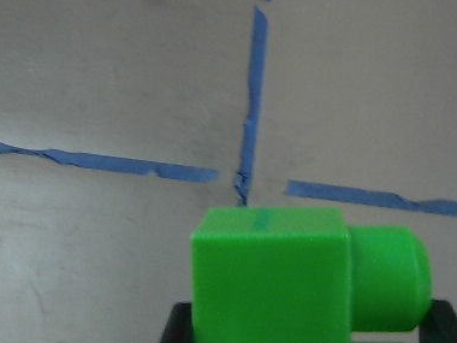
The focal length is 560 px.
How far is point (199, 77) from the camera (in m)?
0.368
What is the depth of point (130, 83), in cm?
37.0
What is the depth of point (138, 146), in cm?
37.1
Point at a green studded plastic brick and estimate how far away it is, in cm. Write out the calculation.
Position in the image: (288, 279)
Edge pixels: (193, 312), (425, 312)
Apparent size = 425 - 193 = 232 px
Actual size ≈ 5.9 cm
Depth = focal length × actual size / apparent size = 560 × 5.9 / 232 = 14.2 cm
